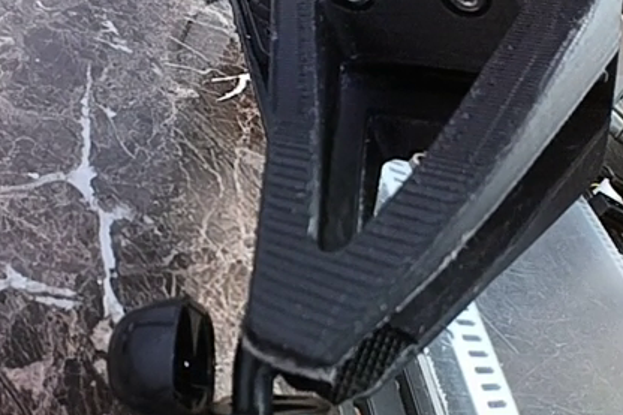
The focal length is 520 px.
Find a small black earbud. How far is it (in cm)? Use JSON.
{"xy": [162, 343], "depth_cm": 7.4}
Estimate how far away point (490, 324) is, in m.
0.298
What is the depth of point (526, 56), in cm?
6.4
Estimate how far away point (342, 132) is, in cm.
8.9
